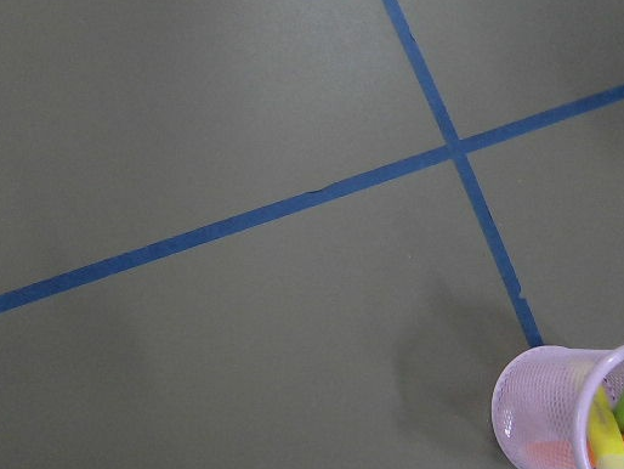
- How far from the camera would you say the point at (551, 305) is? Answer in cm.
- Depth: 36.6 cm.
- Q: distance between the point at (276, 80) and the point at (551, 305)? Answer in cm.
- Best guess: 23.0 cm.
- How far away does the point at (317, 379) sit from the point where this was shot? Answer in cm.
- Somewhere near 33.9 cm.
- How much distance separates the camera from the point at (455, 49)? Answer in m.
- About 0.390 m.
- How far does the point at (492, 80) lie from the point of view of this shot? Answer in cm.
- It's roughly 38.9 cm from the lens.
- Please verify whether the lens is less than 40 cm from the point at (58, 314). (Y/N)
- Y
